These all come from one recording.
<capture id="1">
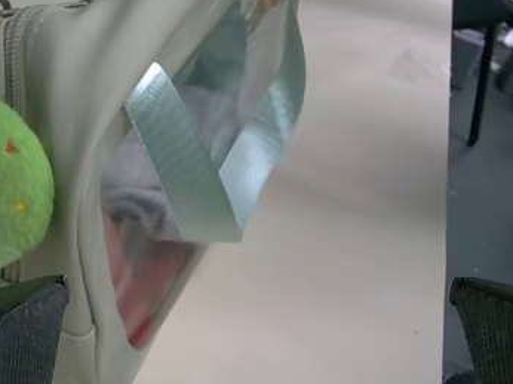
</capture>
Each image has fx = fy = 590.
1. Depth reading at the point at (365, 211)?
37.9 centimetres
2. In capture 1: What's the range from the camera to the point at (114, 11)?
18.1 centimetres
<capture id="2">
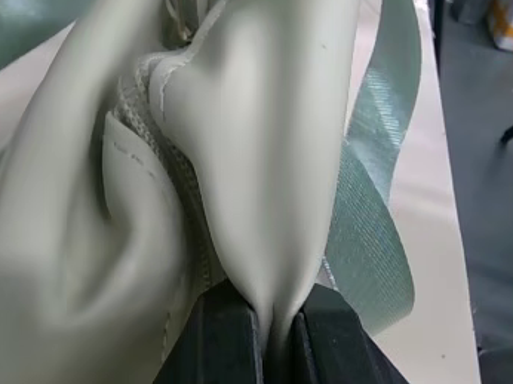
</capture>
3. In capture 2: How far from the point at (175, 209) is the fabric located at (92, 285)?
1.8 centimetres
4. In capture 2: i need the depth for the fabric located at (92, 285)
9.1 centimetres
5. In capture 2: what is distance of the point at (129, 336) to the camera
9.1 centimetres
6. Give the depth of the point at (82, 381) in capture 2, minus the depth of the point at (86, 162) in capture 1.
-7.2 centimetres
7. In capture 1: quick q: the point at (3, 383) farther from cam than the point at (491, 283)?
no
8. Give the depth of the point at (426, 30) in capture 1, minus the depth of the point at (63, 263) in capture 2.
53.0 centimetres
